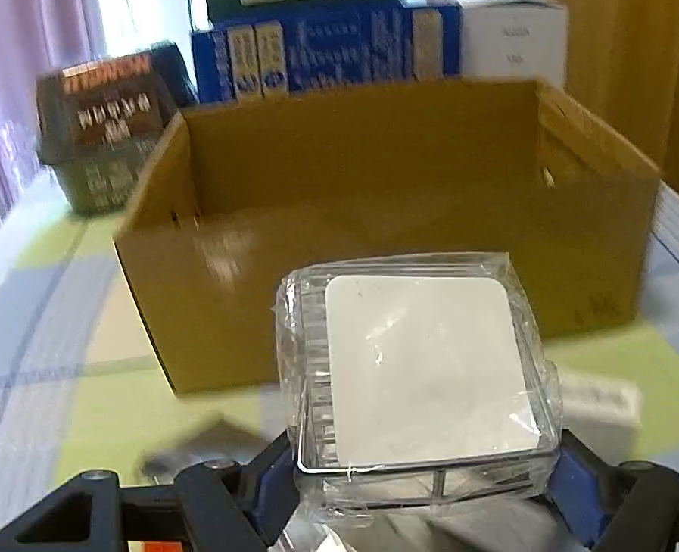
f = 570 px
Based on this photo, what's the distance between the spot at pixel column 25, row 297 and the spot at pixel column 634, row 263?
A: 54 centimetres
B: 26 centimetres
A

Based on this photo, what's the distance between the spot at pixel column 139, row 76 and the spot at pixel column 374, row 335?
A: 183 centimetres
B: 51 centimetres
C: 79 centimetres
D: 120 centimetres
B

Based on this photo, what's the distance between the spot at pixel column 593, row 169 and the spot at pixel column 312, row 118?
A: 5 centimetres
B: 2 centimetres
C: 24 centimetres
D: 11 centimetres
C

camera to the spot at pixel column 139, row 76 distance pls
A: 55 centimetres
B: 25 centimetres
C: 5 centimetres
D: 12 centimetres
A

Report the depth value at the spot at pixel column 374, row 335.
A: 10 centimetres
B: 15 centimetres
B

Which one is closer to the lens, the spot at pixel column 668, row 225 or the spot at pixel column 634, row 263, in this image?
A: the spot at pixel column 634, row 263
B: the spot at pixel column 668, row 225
A

